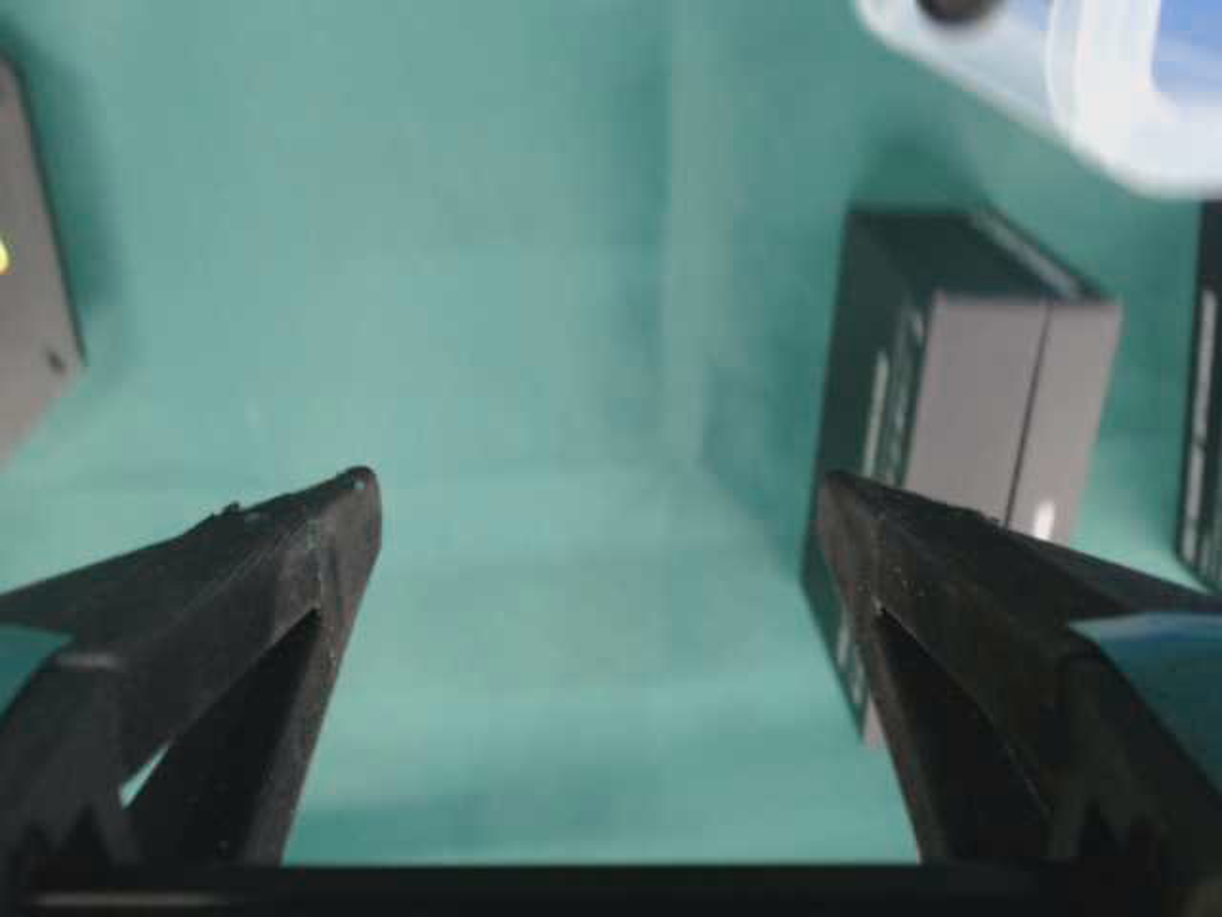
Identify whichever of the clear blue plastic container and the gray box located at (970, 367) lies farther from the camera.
the gray box
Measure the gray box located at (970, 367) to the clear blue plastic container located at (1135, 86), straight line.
11.4 centimeters
